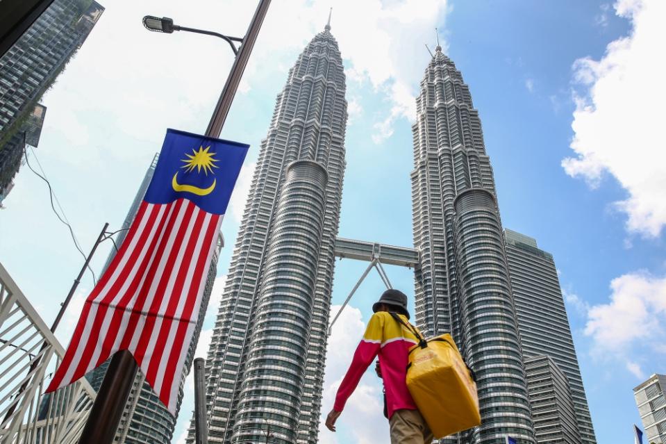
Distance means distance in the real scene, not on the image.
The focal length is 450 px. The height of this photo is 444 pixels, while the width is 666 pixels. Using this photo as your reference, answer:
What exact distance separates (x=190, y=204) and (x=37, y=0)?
3.08m

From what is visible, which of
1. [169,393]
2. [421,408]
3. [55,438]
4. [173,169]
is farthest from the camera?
[55,438]

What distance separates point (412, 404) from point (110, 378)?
9.16ft

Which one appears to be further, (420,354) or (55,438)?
(55,438)

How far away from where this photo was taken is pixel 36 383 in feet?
32.1

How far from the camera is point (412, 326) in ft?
14.3

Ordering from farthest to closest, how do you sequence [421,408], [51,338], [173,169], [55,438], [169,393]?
[55,438] → [51,338] → [173,169] → [169,393] → [421,408]

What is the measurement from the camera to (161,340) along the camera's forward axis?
5.27 meters

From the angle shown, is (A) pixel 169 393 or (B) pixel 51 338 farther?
(B) pixel 51 338

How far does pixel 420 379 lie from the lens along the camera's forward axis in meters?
3.77

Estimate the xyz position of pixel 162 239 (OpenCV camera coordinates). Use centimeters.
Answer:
(-229, 23, 606)

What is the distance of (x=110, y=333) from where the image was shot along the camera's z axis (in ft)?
16.8

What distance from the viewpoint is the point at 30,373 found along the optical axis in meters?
10.1

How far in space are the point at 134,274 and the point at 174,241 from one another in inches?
26.6

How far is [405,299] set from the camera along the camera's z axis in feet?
15.6

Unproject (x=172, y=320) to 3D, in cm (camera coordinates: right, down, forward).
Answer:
(-192, 118, 541)

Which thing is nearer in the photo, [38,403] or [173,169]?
[173,169]

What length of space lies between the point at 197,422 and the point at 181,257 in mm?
2116

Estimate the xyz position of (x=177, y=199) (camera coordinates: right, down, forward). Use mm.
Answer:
(-2182, -321, 6340)

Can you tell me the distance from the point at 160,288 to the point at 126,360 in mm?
1210

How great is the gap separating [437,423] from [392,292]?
4.76ft

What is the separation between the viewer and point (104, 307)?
5.27 meters

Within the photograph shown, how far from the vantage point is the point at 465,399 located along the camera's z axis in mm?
3684
